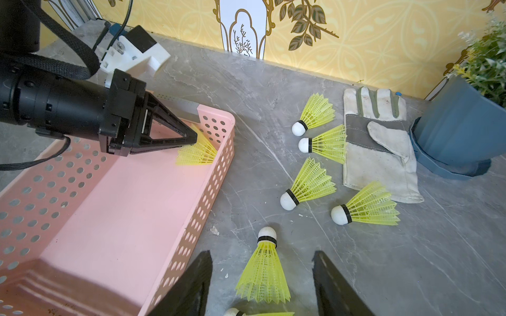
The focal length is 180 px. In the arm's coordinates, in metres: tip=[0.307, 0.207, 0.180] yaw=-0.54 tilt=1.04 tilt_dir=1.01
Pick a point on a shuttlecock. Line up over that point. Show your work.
Shuttlecock: pixel (264, 273)
Spot straight below the gripper: (256, 274)
Error right in the image ≈ 0.009 m
Error up in the image ≈ 0.001 m
Image right, in the arm's axes = (cos(yaw), sin(yaw)) = (cos(-0.54), sin(-0.54)) = (0.858, -0.514)
Image up, in the arm's axes = (-sin(yaw), cos(yaw)) = (0.514, 0.858)
Move = error right × image right + error up × image up = 0.009 × (0.858, -0.514) + 0.001 × (0.514, 0.858) = (0.008, -0.004) m
Target = tip + move = (0.307, 0.207) + (0.008, -0.004) = (0.315, 0.203) m
Length of the move = √(0.008² + (-0.004)²) = 0.009 m
Lined up already (within 0.02 m)? 0.009 < 0.02, so yes
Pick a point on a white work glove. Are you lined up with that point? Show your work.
White work glove: pixel (380, 153)
Spot straight below the gripper: (256, 274)
Error right in the image ≈ 0.236 m
Error up in the image ≈ 0.188 m
Image right, in the arm's axes = (cos(yaw), sin(yaw)) = (cos(-0.54), sin(-0.54)) = (0.858, -0.514)
Image up, in the arm's axes = (-sin(yaw), cos(yaw)) = (0.514, 0.858)
Move = error right × image right + error up × image up = 0.236 × (0.858, -0.514) + 0.188 × (0.514, 0.858) = (0.299, 0.040) m
Target = tip + move = (0.307, 0.207) + (0.299, 0.040) = (0.606, 0.247) m
Length of the move = √(0.299² + 0.040²) = 0.302 m
Lined up (within 0.02 m)? 0.302 ≥ 0.02, so no
